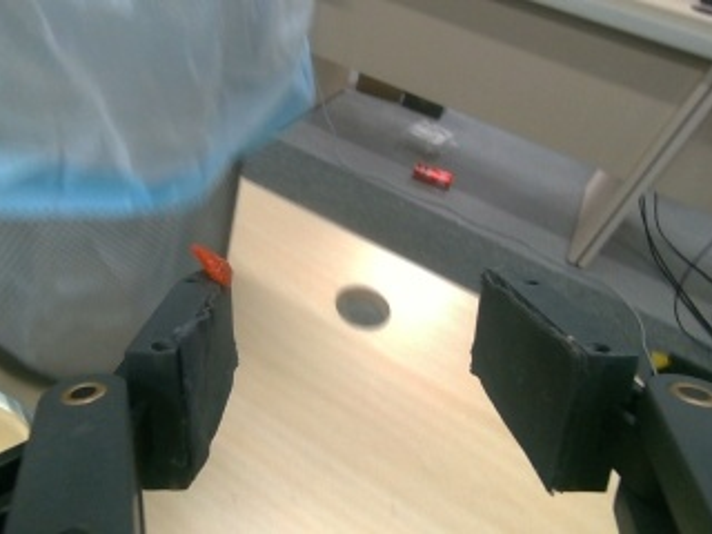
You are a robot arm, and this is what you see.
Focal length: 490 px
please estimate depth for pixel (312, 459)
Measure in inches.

12.6

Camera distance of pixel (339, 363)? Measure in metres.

0.378

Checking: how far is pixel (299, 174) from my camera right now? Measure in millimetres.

1634

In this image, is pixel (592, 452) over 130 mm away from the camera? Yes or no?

No

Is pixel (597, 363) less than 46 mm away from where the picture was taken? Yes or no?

No

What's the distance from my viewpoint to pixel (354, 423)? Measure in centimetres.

34.5

